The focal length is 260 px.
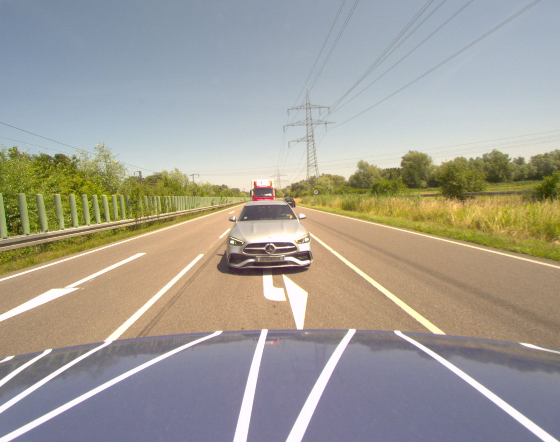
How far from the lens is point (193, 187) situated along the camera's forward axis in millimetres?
34807

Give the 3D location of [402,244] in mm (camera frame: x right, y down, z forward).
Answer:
(3909, 737, 8701)

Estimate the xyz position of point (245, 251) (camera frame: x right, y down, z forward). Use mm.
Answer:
(-681, 578, 4994)

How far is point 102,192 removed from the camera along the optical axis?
1508cm

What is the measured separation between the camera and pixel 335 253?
7.56 metres

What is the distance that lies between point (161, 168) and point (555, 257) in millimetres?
34750

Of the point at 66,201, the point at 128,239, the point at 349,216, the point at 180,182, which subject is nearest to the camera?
the point at 66,201

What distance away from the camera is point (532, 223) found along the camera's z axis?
9.20m

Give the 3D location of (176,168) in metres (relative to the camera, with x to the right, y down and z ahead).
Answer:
(-14.54, -7.29, 34.82)

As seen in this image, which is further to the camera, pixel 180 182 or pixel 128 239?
pixel 180 182

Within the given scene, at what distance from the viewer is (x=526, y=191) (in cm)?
1727

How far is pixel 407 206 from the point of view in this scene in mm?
17310

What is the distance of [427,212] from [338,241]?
737 centimetres

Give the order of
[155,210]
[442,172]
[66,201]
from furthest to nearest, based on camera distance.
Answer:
[442,172], [155,210], [66,201]

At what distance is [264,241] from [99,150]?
54.1 ft

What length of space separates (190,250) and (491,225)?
432 inches

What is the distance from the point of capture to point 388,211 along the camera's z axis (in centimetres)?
1768

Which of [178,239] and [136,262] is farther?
[178,239]

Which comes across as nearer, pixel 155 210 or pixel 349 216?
pixel 155 210

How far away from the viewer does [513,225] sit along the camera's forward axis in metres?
9.48

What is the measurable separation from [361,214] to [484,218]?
8792 millimetres

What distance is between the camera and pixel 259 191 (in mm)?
28582

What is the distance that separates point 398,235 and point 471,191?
54.2 ft
